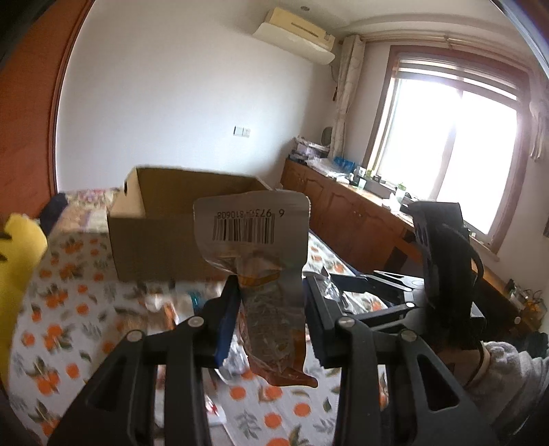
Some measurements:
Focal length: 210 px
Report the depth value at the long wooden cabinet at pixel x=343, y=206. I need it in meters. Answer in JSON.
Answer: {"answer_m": 1.648}
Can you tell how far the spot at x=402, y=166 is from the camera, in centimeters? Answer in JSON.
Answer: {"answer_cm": 165.1}
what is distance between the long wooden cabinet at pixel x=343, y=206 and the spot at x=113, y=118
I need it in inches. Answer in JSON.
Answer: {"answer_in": 85.2}
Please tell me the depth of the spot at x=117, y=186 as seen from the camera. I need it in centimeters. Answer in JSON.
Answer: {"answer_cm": 160.2}
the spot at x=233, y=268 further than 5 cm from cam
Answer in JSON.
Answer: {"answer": true}
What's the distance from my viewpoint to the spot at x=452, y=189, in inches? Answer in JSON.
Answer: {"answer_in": 48.4}
